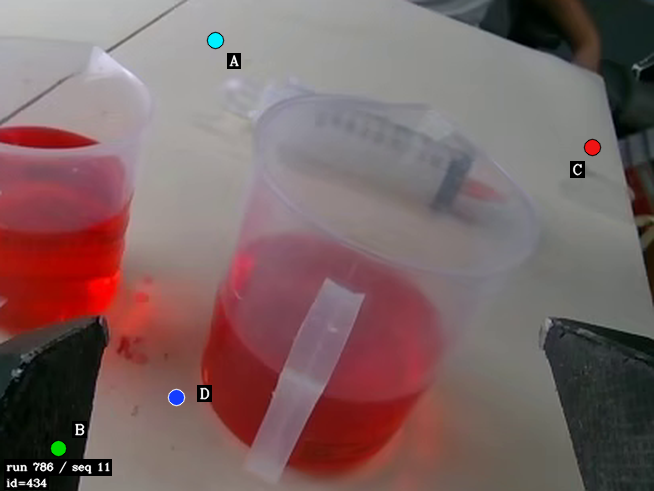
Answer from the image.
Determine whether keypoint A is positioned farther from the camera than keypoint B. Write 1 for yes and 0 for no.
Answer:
1
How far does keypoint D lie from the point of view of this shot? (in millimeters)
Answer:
224 millimeters
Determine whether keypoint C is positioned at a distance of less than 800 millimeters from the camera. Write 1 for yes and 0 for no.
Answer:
1
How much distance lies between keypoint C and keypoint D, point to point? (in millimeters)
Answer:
428 millimeters
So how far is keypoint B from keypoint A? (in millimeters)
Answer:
435 millimeters
